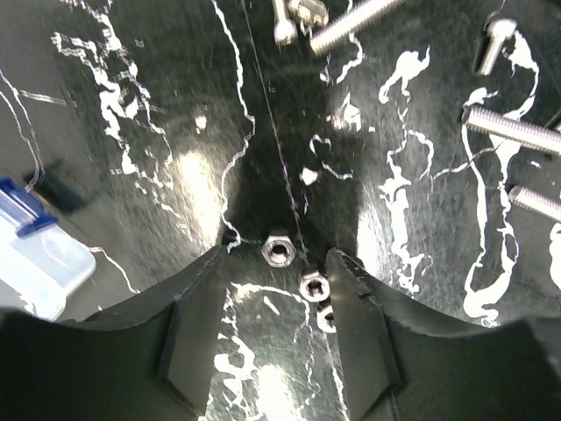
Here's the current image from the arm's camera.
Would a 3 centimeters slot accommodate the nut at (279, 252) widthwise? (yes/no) Yes.
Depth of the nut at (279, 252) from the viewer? 15.4 centimeters.
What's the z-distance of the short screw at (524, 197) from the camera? 13.7 centimeters.
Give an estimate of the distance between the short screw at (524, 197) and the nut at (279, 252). 10.4 centimeters.
